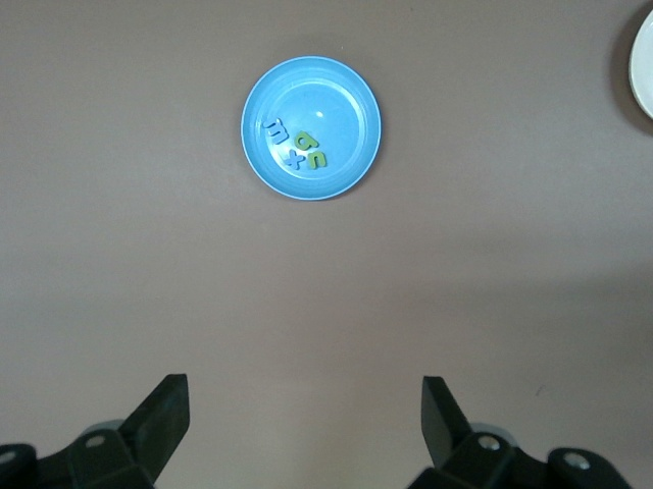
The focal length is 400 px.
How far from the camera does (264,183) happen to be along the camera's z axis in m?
0.597

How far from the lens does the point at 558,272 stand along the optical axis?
1.928ft

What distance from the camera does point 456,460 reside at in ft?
0.321

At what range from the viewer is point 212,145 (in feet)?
1.951

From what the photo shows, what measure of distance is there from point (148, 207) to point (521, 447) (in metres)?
0.701

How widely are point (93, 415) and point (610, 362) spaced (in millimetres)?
839

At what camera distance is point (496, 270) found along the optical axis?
59.3cm

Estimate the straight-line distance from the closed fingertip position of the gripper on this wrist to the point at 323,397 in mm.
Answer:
502

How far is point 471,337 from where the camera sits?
60.7cm

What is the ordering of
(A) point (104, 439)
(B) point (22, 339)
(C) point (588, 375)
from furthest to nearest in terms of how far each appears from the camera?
(B) point (22, 339)
(C) point (588, 375)
(A) point (104, 439)

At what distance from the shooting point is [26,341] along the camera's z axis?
653 millimetres

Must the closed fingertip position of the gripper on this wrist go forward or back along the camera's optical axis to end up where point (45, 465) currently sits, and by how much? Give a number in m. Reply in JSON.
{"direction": "back", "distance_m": 0.062}

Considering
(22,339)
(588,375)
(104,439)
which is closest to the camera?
(104,439)

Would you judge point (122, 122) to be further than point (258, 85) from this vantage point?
Yes

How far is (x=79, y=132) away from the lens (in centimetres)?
60.4

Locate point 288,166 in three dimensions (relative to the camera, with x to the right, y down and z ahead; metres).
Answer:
(-0.061, -0.122, 0.586)

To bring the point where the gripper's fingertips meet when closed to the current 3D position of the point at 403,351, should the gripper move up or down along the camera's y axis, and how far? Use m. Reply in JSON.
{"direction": "down", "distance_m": 0.099}

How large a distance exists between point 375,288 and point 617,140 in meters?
0.406

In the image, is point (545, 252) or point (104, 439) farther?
point (545, 252)

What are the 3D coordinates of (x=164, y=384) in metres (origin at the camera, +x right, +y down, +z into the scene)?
(-0.059, 0.048, 0.140)

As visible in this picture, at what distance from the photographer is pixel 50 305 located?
2.107ft

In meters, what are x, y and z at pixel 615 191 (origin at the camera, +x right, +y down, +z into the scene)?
(0.415, -0.084, 0.568)

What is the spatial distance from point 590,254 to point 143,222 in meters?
0.680

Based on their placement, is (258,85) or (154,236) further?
(154,236)

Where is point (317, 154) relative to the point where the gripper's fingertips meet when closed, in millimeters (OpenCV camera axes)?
(-7, -202, 418)

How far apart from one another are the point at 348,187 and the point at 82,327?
49.0 centimetres

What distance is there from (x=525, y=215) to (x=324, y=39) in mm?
390
